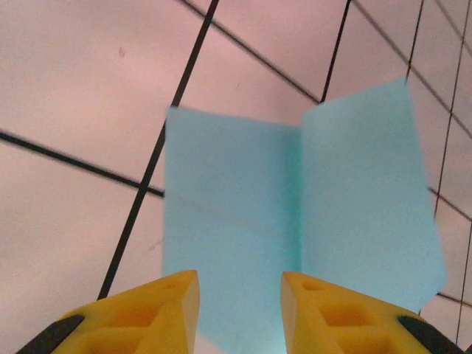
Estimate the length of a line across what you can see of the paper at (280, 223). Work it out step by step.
Real size ≈ 13.1 cm
Edge pixels: (165, 238), (430, 205)
Size in pixels = √((430 - 165)² + (238 - 205)²) = 267 px
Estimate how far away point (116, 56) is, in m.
0.135
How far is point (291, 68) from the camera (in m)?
0.196
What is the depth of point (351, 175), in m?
0.166
